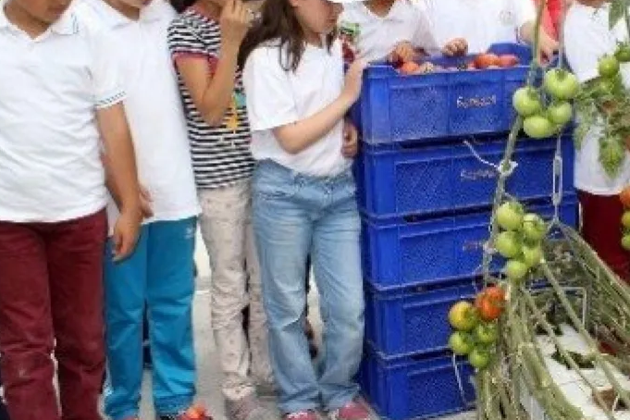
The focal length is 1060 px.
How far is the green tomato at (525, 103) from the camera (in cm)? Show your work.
Edges: (526, 85), (526, 117)
Real size ≈ 7.6 cm
Size in the image = 117 − 85 = 32 px
Distance = focal length × real size / size in the image = 1060 × 7.6 / 32 = 251.8 cm
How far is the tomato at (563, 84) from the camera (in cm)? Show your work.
Edges: (543, 84), (579, 84)
Real size ≈ 8.6 cm
Size in the image = 579 − 543 = 36 px
Distance = focal length × real size / size in the image = 1060 × 8.6 / 36 = 253.2 cm
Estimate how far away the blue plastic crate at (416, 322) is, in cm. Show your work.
Edges: (365, 295), (481, 287)
Real size ≈ 34.2 cm
Size in the image = √((481 − 365)² + (295 − 287)²) = 116 px
Distance = focal length × real size / size in the image = 1060 × 34.2 / 116 = 312.5 cm
